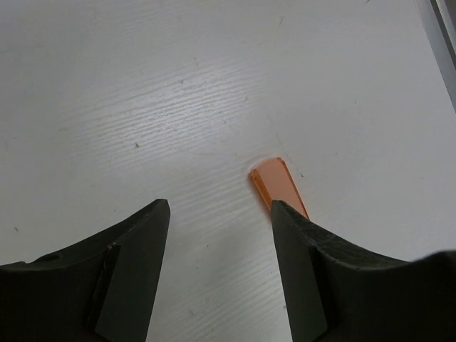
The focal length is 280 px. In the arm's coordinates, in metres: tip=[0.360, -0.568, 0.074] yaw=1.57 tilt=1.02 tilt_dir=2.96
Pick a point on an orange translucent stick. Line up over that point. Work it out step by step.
Orange translucent stick: at (271, 177)
Spot straight below the gripper: (202, 205)
Error right in the picture ~ 0.047 m
Error up in the picture ~ 0.019 m
Picture right, in the arm's axes = (cos(yaw), sin(yaw)) = (cos(1.57), sin(1.57)) = (0.001, 1.000)
Picture up, in the arm's axes = (-sin(yaw), cos(yaw)) = (-1.000, 0.001)
Move = error right * picture right + error up * picture up = 0.047 * (0.001, 1.000) + 0.019 * (-1.000, 0.001) = (-0.019, 0.047) m
Goal = tip + move = (0.360, -0.568) + (-0.019, 0.047) = (0.341, -0.521) m
Distance to move = sqrt((-0.019)**2 + 0.047**2) = 0.051 m
Already lined up (within 0.02 m)? 0.051 >= 0.02, so no
